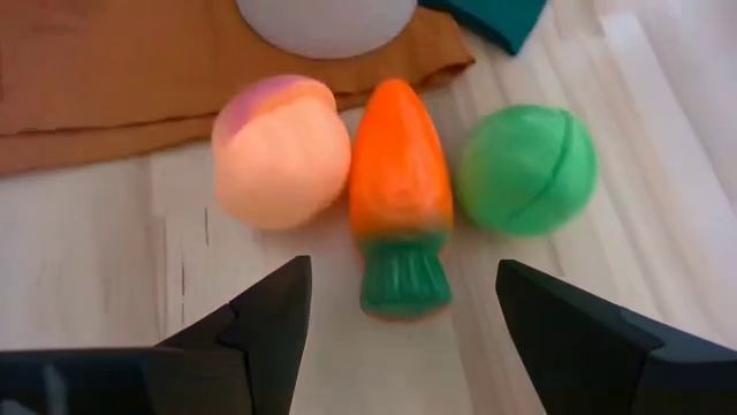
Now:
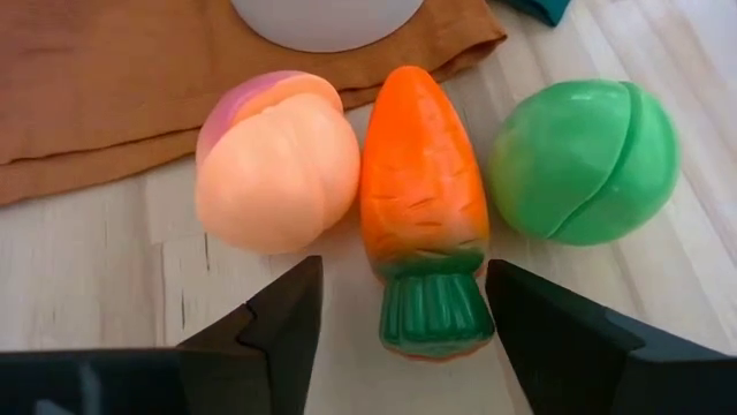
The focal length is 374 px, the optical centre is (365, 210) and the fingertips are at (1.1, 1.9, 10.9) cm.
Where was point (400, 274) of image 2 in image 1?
[381, 248]
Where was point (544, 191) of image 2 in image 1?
[498, 191]
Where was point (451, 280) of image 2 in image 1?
[421, 256]
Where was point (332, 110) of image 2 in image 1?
[330, 112]
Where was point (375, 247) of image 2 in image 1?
[361, 226]
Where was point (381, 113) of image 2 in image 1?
[371, 117]
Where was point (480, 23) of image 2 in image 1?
[454, 48]
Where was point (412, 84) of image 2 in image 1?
[398, 95]
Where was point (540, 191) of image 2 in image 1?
[495, 190]
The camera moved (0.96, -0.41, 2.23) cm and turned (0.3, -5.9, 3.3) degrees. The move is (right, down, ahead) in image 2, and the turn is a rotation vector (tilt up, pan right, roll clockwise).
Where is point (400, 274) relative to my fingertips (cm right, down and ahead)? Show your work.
Same point in image 1: (381, 248)
Lens distortion: small
With the camera's turn undone = (381, 248) rotated by (-0.3, 5.9, -3.3) degrees = (422, 248)
Parallax in y = 248 − 274 = -26 px
Pixels from centre = 248 − 210 = 38 px
Depth = (focal length × move down − pixels from centre × move ahead) ÷ parallax = (374 × (-0.41) − 38 × 2.23) ÷ (-26) = (-153.34 − 84.74) ÷ (-26) = -238.08 ÷ (-26) = 9.2 cm
Right of the camera = (x − centre x) × depth ÷ focal length = (400 − 365) × 9.2 ÷ 374 = 0.9 cm
Down from the camera = (y − centre y) × depth ÷ focal length = (274 − 210) × 9.2 ÷ 374 = 1.6 cm
Offset = (right, down, depth) − fingertips = (0.9, 1.6, 9.2) − (1.1, 1.9, 10.9) = (-0.2, -0.3, -1.7) cm
Between the fingers? yes
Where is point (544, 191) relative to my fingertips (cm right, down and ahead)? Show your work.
Same point in image 1: (498, 191)
Lens distortion: small
With the camera's turn undone = (498, 191) rotated by (-0.3, 5.9, -3.3) degrees = (542, 183)
Parallax in y = 183 − 191 = -8 px, too small to triangulate
Depth ≈ 10.2 cm
Right of the camera = (x − centre x) × depth ÷ focal length = (544 − 365) × 10.2 ÷ 374 = 4.9 cm
Down from the camera = (y − centre y) × depth ÷ focal length = (191 − 210) × 10.2 ÷ 374 = -0.5 cm
Offset = (right, down, depth) − fingertips = (4.9, -0.5, 10.2) − (1.1, 1.9, 10.9) = (3.8, -2.4, -0.7) cm
Between the fingers? no
